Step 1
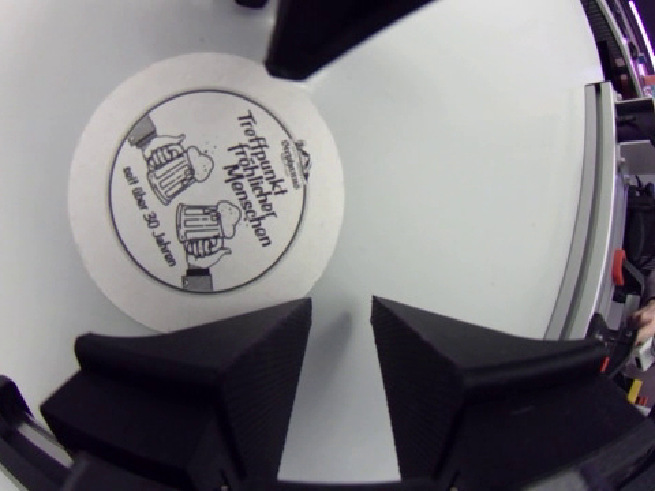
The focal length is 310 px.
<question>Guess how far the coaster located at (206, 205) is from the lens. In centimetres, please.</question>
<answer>Approximately 9.9 cm.</answer>
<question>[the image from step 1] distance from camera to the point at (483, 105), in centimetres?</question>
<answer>Approximately 15.2 cm.</answer>
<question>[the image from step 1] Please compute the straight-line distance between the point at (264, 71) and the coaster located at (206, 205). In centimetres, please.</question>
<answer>Approximately 5.4 cm.</answer>
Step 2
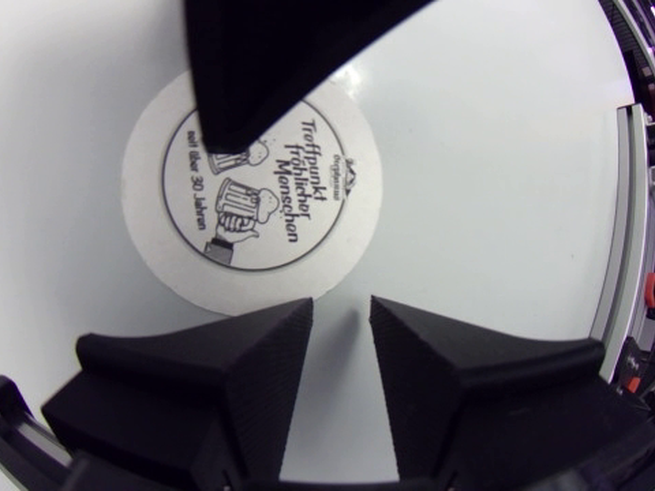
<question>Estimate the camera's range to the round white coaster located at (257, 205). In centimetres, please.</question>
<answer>Approximately 11.1 cm.</answer>
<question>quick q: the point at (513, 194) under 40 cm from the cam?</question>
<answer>Yes.</answer>
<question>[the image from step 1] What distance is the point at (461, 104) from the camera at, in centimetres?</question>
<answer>Approximately 14.4 cm.</answer>
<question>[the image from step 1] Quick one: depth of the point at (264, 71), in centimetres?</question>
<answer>Approximately 10.1 cm.</answer>
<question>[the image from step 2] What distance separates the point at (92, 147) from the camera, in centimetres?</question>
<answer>Approximately 9.0 cm.</answer>
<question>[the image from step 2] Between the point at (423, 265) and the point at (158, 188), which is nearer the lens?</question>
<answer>The point at (158, 188).</answer>
